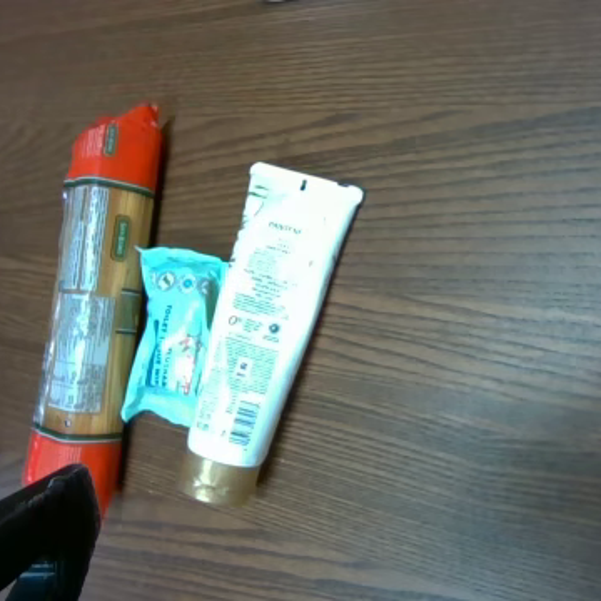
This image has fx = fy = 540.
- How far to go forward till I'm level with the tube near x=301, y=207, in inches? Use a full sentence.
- Depth-wise, along the approach, the tube near x=301, y=207 lies in front of the fingers by 10.6in.
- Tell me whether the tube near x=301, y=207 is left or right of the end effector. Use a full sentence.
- Relative to my fingers, the tube near x=301, y=207 is on my left.
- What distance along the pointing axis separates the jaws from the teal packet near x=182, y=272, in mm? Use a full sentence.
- Along the gripper's pointing direction, the teal packet near x=182, y=272 lies ahead of the fingertips by 274mm.
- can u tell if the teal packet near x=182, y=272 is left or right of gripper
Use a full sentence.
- To reach the teal packet near x=182, y=272, the hand has to go left.
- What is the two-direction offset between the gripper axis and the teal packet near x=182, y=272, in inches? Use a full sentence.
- The alignment correction needed for the teal packet near x=182, y=272 in the tool frame is 4.8in left and 2.7in down.
